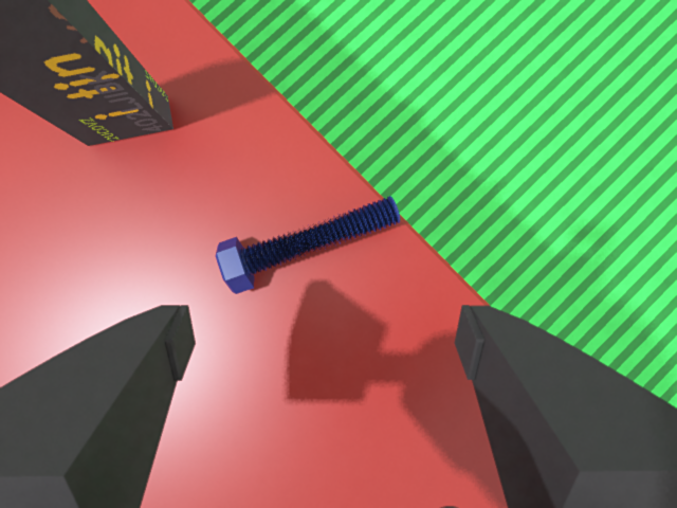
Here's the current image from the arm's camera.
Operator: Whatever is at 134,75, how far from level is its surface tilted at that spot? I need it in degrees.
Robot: 90
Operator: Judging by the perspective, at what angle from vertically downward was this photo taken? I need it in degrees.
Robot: 6
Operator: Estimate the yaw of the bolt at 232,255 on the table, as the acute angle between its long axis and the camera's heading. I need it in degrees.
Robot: 71
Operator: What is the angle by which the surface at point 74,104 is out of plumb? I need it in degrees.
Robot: 0
